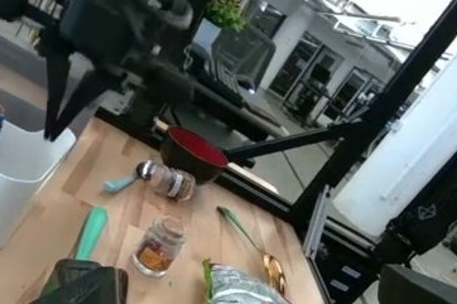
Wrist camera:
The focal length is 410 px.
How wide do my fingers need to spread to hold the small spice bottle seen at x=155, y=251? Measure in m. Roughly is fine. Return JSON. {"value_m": 0.04}
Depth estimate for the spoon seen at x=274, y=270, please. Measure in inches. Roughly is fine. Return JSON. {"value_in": 23}
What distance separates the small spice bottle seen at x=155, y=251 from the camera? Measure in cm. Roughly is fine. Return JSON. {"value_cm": 42}
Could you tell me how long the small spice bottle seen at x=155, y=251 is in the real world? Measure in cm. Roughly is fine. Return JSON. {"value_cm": 7}
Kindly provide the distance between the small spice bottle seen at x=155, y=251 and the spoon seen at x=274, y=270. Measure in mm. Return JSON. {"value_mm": 217}
